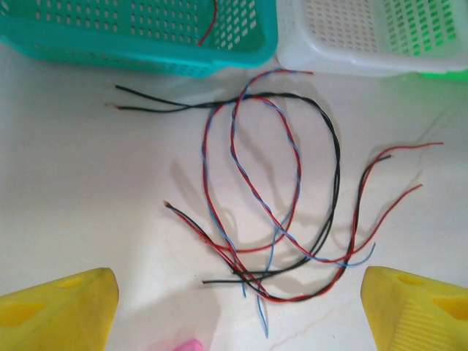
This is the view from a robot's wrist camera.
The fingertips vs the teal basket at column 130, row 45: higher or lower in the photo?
The fingertips are lower in the photo.
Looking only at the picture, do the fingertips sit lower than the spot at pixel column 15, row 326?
No.
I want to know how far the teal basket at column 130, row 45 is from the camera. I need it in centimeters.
The teal basket has a depth from the camera of 21.1 centimeters.
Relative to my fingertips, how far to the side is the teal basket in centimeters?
The lateral move that lines the hand up with the teal basket is 7.9 centimeters left.
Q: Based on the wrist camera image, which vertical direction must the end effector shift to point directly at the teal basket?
In my own camera frame, to point at the teal basket I have to go up.
